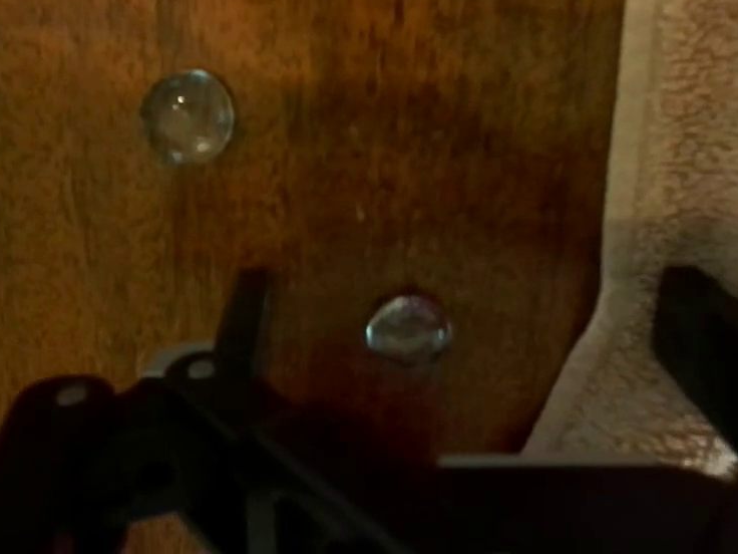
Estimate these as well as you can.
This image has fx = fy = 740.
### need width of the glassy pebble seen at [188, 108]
About 1.9 cm.

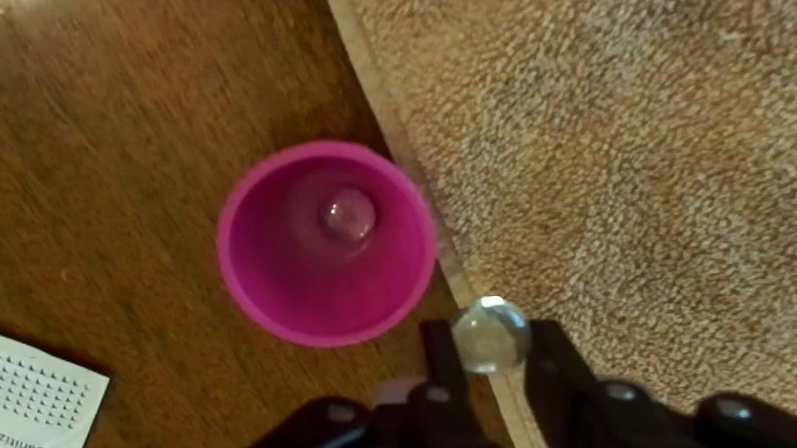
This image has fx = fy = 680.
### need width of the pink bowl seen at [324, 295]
About 6.2 cm.

